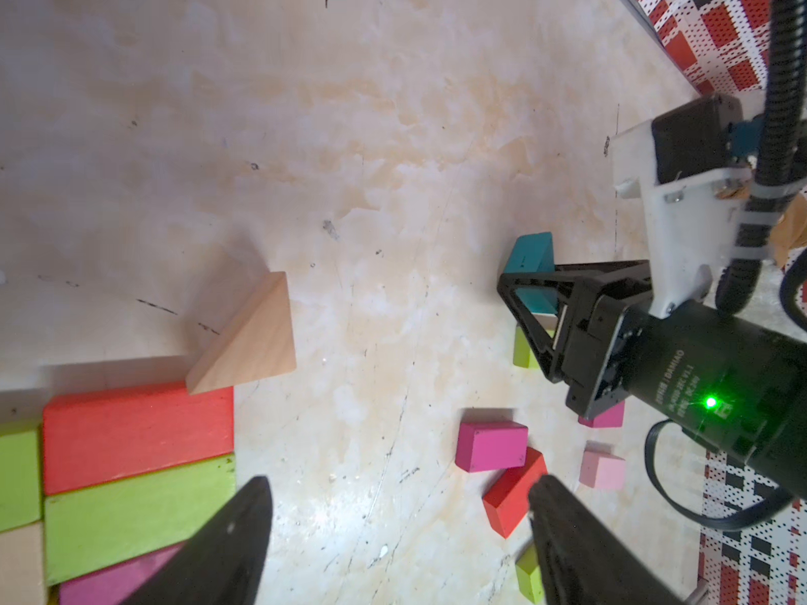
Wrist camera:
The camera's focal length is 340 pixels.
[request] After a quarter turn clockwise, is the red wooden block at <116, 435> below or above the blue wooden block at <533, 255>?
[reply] above
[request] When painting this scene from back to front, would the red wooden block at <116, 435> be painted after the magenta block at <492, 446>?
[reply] yes
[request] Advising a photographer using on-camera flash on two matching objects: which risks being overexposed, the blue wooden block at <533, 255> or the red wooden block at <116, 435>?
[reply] the red wooden block
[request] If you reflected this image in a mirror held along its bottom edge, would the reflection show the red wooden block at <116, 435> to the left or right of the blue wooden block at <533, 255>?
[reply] left
